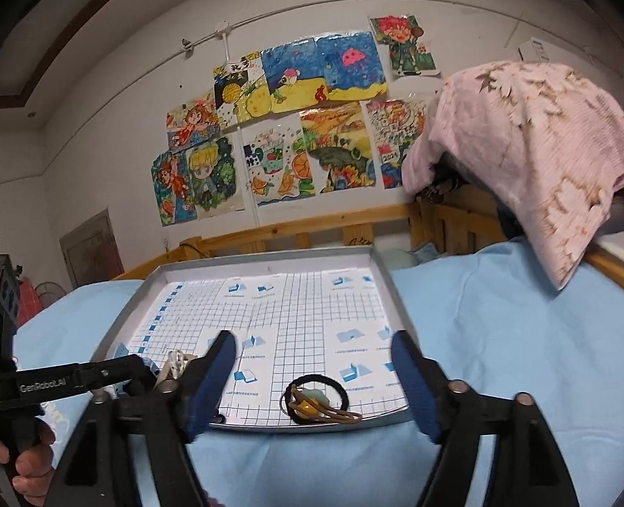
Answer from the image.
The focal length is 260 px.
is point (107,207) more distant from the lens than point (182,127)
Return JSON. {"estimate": true}
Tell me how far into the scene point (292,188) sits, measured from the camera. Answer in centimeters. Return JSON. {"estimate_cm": 104.9}
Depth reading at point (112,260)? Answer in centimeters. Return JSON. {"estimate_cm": 132.4}
